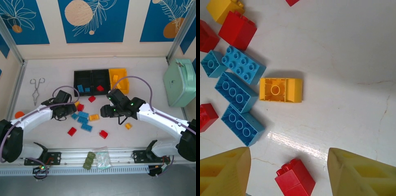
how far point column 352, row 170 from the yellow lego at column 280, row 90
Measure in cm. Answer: 15.3 centimetres.
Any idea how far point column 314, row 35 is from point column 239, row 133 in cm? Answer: 17.5 centimetres.
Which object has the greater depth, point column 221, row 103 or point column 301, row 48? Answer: Point column 221, row 103.
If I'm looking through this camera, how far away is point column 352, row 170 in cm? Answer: 6.8 centimetres.
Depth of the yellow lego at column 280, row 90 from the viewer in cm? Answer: 20.8 centimetres.
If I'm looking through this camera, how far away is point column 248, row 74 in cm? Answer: 22.2 centimetres.
